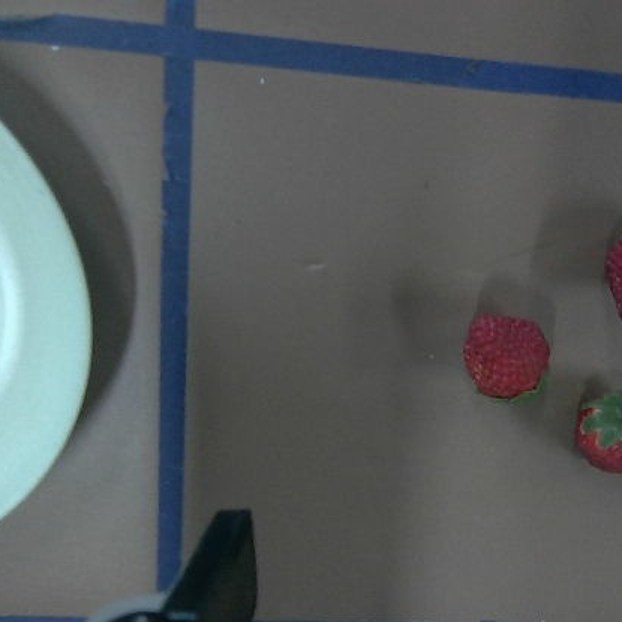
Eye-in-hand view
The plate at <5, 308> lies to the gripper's left.
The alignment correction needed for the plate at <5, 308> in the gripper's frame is 156mm left and 37mm up.
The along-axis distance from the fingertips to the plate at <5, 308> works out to 91mm.
